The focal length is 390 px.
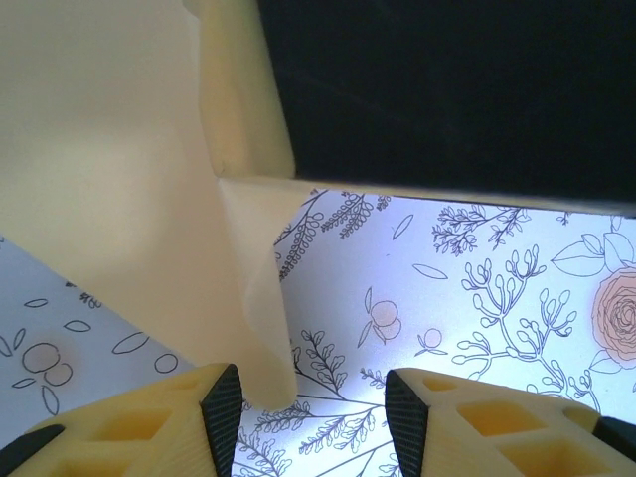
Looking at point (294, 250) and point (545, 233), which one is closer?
point (294, 250)

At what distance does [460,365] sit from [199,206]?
10.4 cm

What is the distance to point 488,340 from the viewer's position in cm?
14.0

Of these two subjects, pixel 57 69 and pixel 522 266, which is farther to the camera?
pixel 522 266

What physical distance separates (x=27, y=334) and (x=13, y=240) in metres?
0.025

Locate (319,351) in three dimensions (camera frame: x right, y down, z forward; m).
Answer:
(-0.001, 0.036, 0.124)

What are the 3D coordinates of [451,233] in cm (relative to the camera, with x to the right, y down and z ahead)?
(4.6, -0.2, 13.6)

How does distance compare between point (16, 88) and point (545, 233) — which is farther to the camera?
point (545, 233)

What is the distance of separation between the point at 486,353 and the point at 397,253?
0.166ft

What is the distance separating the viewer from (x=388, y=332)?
0.130 meters

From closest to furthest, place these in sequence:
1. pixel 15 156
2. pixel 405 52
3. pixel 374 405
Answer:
pixel 405 52 < pixel 15 156 < pixel 374 405

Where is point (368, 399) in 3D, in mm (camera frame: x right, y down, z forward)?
(16, 53, 128)

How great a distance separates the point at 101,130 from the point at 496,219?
130mm

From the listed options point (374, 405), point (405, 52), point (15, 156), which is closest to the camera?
point (405, 52)

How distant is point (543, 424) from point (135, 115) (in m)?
0.111

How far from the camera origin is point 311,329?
12.3 centimetres

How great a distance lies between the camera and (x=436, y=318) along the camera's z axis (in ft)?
0.442

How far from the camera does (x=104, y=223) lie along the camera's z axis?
0.328 feet

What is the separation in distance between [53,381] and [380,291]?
0.099 metres

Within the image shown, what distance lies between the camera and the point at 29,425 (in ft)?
0.341

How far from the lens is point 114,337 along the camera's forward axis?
109 millimetres

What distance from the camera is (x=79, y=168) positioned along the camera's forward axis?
0.333 feet

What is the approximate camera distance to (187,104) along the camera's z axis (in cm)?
10.3
